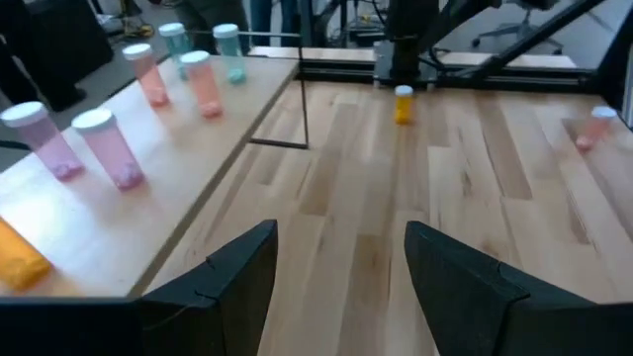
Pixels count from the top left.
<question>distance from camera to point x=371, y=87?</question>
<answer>It's roughly 66.4 centimeters from the lens.</answer>
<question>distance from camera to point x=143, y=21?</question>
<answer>It's roughly 359.8 centimeters from the lens.</answer>
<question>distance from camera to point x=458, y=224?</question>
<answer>It's roughly 39.3 centimeters from the lens.</answer>
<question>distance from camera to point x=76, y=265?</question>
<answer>It's roughly 20.7 centimeters from the lens.</answer>
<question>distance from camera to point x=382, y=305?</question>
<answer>It's roughly 32.6 centimeters from the lens.</answer>
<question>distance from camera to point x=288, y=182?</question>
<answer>It's roughly 46.8 centimeters from the lens.</answer>
